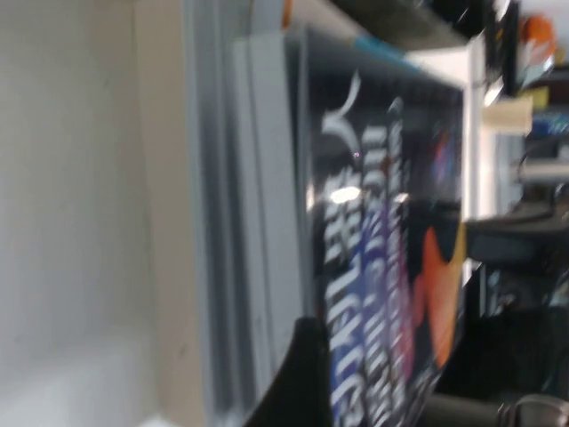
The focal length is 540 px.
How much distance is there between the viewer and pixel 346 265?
20.4cm

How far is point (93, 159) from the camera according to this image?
20.9cm

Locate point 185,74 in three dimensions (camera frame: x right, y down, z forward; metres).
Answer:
(-0.036, -0.055, 0.202)

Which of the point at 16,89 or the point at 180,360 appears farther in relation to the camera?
the point at 180,360

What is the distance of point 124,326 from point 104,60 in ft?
0.355

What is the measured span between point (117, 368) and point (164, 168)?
0.278ft

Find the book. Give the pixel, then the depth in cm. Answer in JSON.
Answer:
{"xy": [382, 241], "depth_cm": 23.4}

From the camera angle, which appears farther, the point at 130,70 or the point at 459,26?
the point at 459,26

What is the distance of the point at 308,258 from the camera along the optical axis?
0.180 m

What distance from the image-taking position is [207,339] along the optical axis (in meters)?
0.207

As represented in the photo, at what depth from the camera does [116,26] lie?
0.219 m

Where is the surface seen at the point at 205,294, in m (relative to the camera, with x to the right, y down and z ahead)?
(-0.029, 0.028, 0.204)

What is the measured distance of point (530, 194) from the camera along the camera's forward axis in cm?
38.9

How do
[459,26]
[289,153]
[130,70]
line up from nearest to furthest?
1. [289,153]
2. [130,70]
3. [459,26]

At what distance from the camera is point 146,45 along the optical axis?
8.80 inches

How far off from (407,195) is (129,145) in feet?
0.431

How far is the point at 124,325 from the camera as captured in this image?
0.224 metres

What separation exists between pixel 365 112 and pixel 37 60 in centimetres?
12.1
